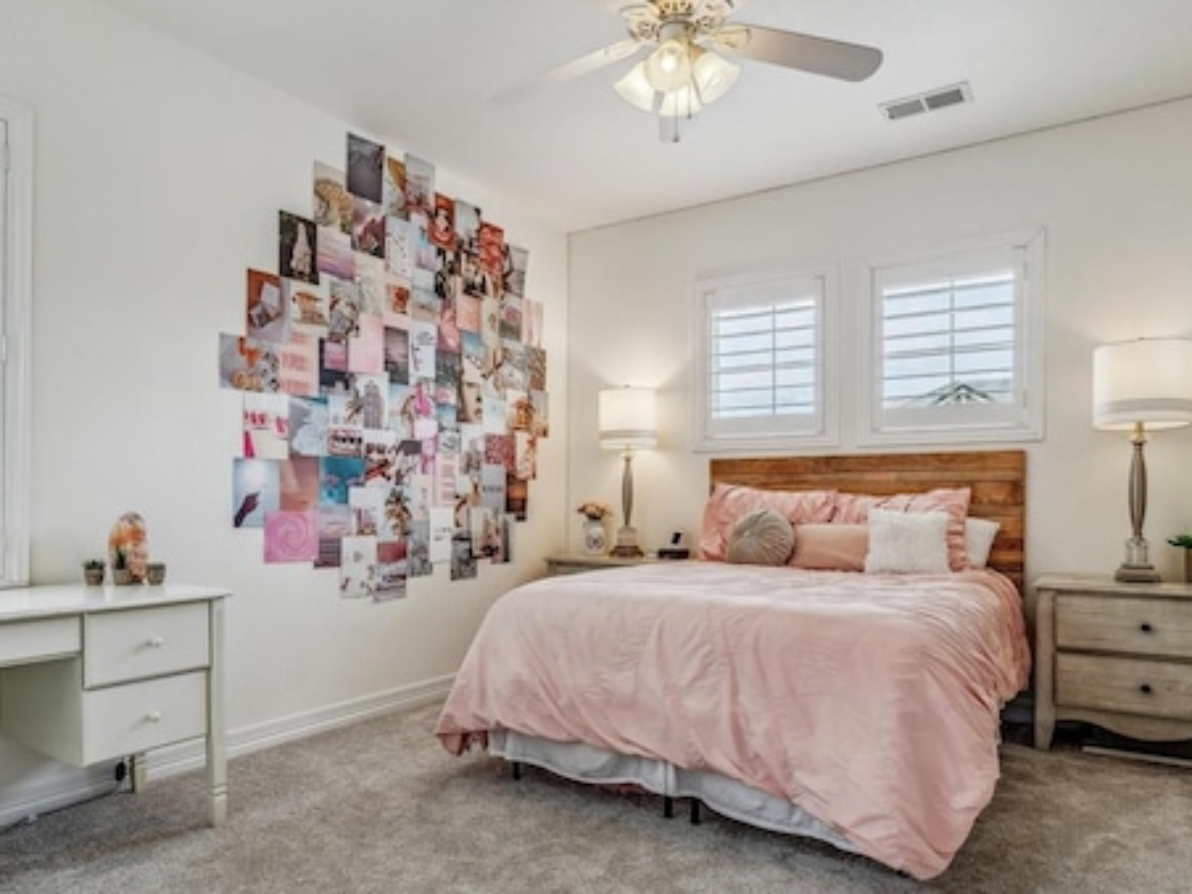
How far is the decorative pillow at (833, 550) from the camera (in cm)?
377.5
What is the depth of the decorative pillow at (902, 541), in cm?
355.7
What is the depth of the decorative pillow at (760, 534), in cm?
389.8
